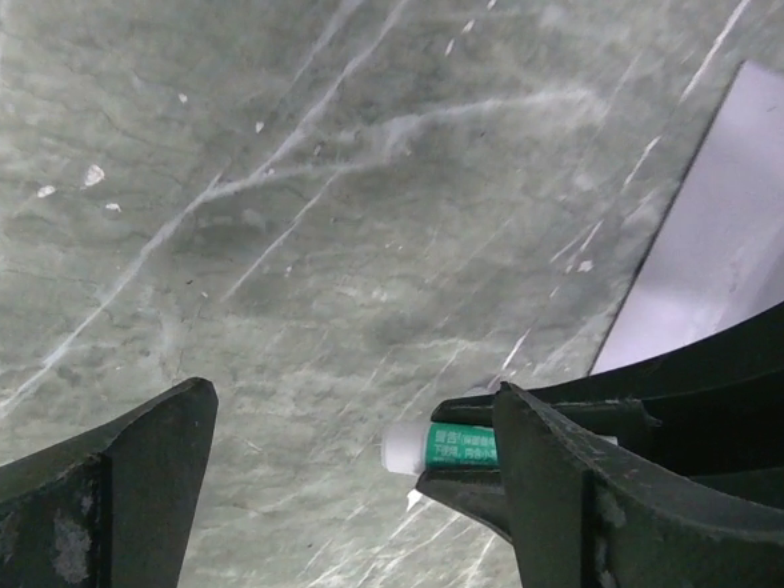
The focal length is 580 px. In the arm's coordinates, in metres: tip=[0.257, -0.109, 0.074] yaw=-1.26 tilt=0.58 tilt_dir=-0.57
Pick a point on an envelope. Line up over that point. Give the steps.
Envelope: pixel (746, 215)
Going straight down, the gripper lands at: (271, 283)
Offset right in the image ≈ 0.249 m
Offset up in the image ≈ -0.009 m (measured in the arm's xy plane; from this camera angle, the point appears above the landing spot)
Image right, in the arm's axes = (cos(yaw), sin(yaw)) = (cos(-1.26), sin(-1.26)) = (0.306, -0.952)
Image up, in the arm's axes = (-sin(yaw), cos(yaw)) = (0.952, 0.306)
Move = offset right × image right + offset up × image up = 0.249 × (0.306, -0.952) + (-0.009) × (0.952, 0.306) = (0.068, -0.240) m
New position = tip + move = (0.257, -0.109) + (0.068, -0.240) = (0.325, -0.349) m
Distance to move = √(0.068² + (-0.240)²) = 0.249 m
Lined up already (within 0.02 m)? 0.249 ≥ 0.02, so no
